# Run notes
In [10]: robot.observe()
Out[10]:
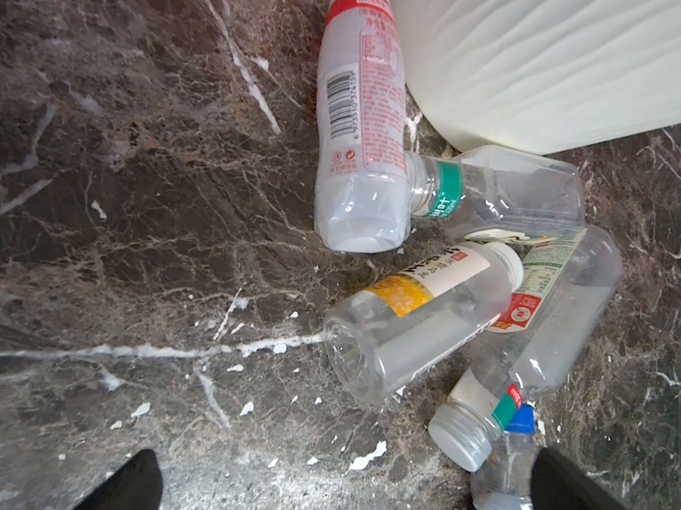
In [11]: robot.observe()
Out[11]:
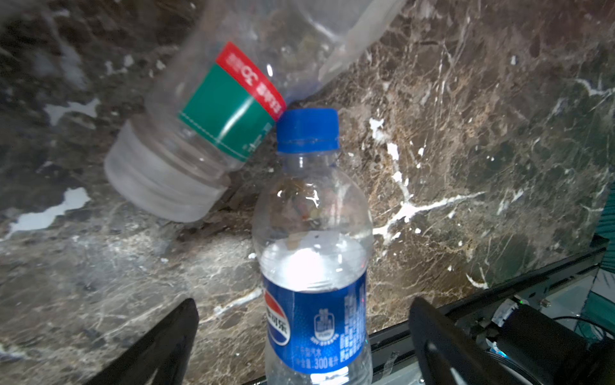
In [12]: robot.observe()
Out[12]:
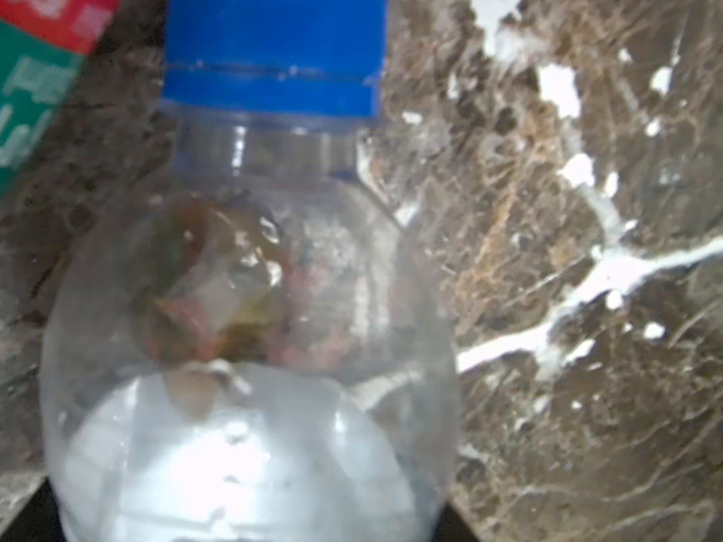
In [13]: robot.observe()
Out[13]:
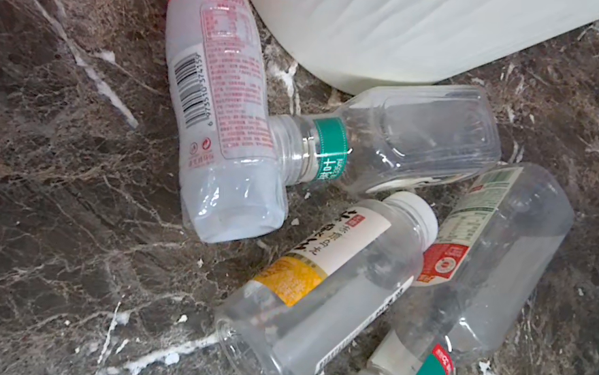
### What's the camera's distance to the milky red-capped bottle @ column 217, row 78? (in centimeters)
23.1

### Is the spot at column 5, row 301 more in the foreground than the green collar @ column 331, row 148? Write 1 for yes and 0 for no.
1

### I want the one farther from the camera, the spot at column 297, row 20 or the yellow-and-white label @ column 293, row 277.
spot at column 297, row 20

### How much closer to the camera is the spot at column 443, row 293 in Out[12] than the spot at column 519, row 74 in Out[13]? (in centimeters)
33.4

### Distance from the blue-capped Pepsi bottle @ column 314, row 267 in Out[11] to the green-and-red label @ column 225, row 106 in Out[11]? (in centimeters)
6.7

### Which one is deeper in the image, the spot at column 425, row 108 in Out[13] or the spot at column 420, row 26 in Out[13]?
spot at column 425, row 108 in Out[13]

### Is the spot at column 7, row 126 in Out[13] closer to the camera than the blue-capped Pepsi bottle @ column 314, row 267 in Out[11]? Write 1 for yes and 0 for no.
0

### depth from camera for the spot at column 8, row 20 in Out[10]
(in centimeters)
17.5

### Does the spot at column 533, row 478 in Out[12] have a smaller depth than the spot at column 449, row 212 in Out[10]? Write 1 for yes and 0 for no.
1

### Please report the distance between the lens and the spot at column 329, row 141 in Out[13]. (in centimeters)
27.7

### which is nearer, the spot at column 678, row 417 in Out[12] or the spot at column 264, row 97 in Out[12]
spot at column 264, row 97 in Out[12]

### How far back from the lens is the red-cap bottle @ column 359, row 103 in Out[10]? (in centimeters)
20.6

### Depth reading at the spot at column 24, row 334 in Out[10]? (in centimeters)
17.0

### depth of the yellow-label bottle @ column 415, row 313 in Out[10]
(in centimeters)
21.2

